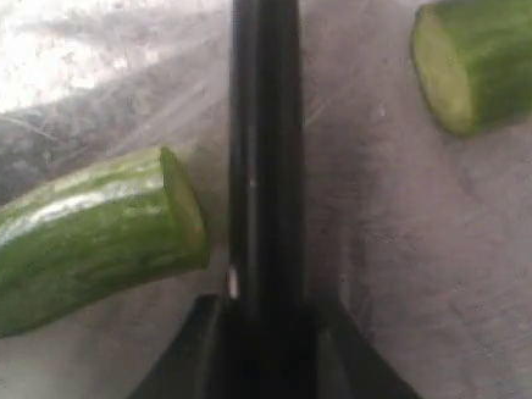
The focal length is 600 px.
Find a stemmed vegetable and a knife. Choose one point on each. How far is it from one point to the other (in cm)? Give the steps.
Stemmed vegetable: pixel (78, 244), depth ≈ 11.1 cm
Knife: pixel (266, 133), depth ≈ 11.6 cm
Gap in the image plane ≈ 4.1 cm
Depth gap = 11.6 - 11.1 = 0.5 cm
Straight-line distance = √(gap in the image plane² + depth gap²) = √(4.1² + 0.5²) = 4.1 cm
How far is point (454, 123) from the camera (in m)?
0.115
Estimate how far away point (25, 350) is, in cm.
14.5
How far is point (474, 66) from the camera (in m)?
0.100
